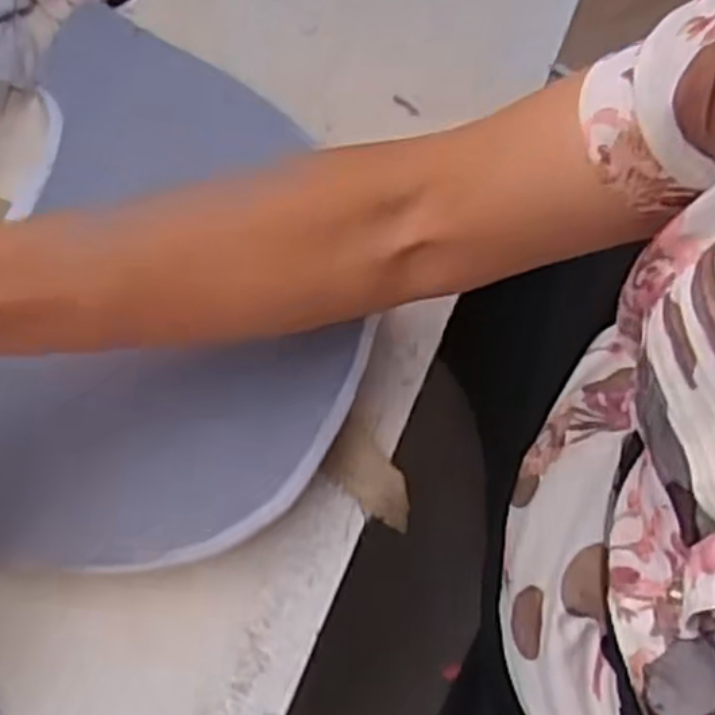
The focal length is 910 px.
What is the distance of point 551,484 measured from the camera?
0.483m

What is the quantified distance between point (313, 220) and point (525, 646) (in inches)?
9.76

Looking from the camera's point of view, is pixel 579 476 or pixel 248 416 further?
pixel 579 476

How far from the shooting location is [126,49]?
1.534 ft

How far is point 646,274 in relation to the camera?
32.9 centimetres

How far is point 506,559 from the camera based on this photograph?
0.500 meters

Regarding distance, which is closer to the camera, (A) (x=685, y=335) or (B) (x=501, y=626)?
(A) (x=685, y=335)

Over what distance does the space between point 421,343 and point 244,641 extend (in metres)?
0.166

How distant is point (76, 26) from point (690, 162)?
32.9 cm

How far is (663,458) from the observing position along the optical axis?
13.87 inches

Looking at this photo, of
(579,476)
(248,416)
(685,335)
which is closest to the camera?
(685,335)

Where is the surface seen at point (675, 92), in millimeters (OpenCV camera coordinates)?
(95, -81, 284)

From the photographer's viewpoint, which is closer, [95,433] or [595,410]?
[95,433]

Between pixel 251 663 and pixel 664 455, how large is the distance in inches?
7.59

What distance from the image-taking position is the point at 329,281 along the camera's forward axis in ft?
1.189

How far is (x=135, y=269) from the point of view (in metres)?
0.326

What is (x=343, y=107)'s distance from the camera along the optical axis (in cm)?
51.5

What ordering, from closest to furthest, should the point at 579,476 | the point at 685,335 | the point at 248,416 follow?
the point at 685,335 → the point at 248,416 → the point at 579,476

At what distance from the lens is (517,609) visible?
1.565 ft

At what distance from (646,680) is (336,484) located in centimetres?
15.6

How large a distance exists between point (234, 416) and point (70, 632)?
11.6 cm

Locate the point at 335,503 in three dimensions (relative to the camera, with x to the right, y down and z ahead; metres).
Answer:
(-0.012, 0.068, 0.429)

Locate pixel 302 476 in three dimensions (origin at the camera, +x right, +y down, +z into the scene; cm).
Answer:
(-2.6, 5.2, 40.4)
